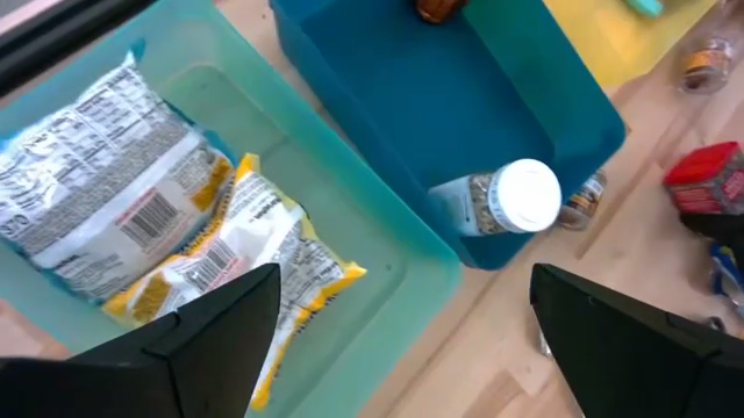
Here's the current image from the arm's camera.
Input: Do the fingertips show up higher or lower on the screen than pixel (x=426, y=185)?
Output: lower
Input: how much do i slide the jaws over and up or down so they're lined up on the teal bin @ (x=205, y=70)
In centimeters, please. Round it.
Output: 14 cm left, 6 cm up
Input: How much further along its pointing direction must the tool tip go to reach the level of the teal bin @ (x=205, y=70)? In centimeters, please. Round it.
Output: 20 cm
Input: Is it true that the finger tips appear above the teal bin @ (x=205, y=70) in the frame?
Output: no
